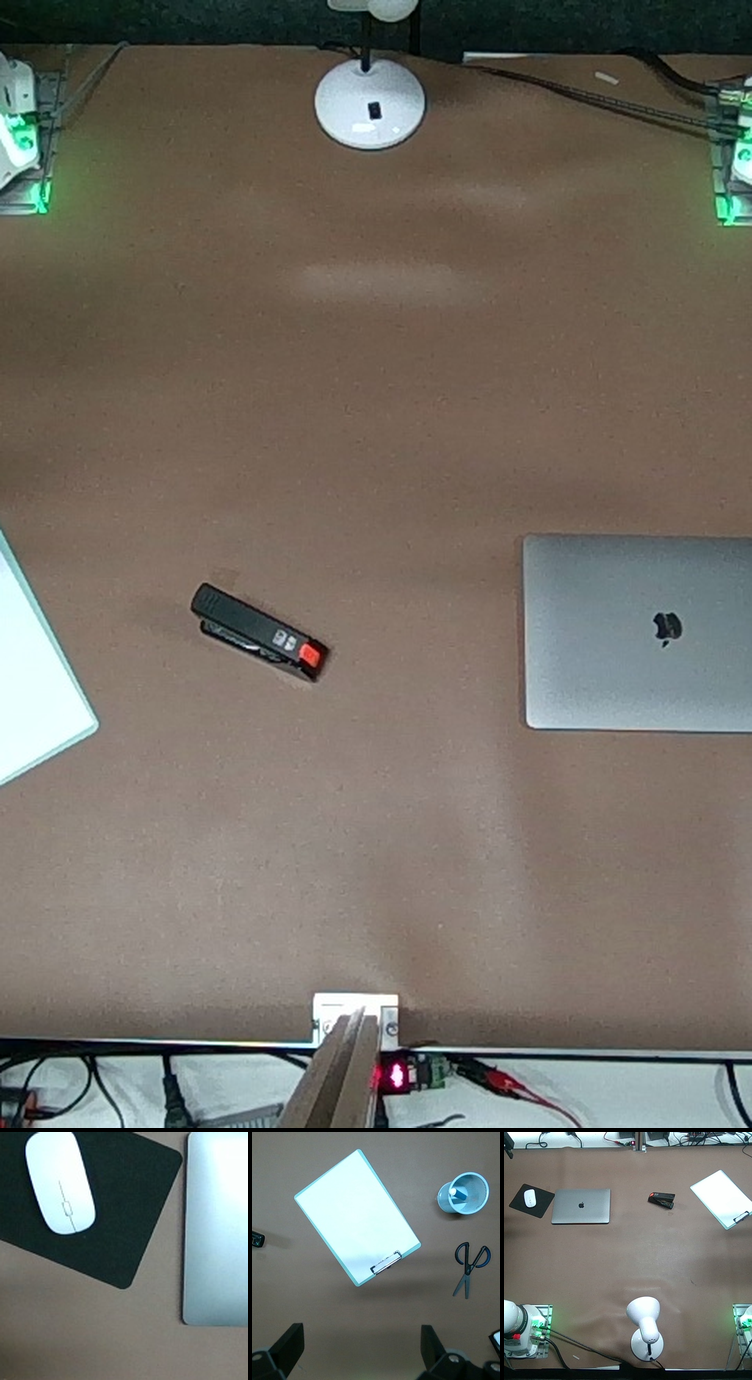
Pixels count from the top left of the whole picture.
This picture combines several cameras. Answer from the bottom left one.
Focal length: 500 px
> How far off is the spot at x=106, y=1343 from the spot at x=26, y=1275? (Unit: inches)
4.7 inches
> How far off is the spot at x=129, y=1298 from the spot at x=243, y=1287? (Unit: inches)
5.0 inches
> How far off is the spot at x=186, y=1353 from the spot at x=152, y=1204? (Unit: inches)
6.8 inches
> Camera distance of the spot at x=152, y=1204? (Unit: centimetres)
54.2 centimetres
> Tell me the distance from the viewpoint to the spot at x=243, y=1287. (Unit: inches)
21.3 inches
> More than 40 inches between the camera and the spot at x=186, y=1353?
nope
